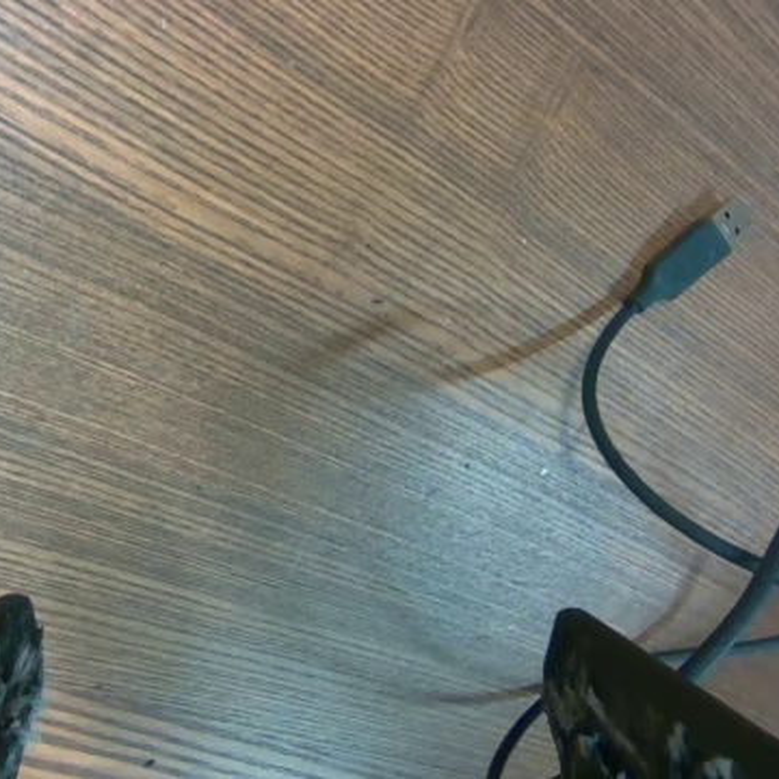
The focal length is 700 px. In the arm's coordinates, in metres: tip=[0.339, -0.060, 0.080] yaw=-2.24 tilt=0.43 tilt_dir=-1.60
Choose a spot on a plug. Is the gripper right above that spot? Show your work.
Plug: pixel (717, 234)
Going straight down, the gripper lands at: (171, 451)
Gap right in the picture ≈ 0.179 m
Gap up in the picture ≈ 0.059 m
Picture right, in the arm's axes = (cos(yaw), sin(yaw)) = (cos(-2.24), sin(-2.24)) = (-0.620, -0.784)
Picture up, in the arm's axes = (-sin(yaw), cos(yaw)) = (0.784, -0.620)
Move = gap right × picture right + gap up × picture up = 0.179 × (-0.620, -0.784) + 0.059 × (0.784, -0.620) = (-0.065, -0.177) m
New position = tip + move = (0.339, -0.060) + (-0.065, -0.177) = (0.274, -0.237) m
Distance to move = √((-0.065)² + (-0.177)²) = 0.189 m
Lined up (within 0.02 m)? 0.189 ≥ 0.02, so no
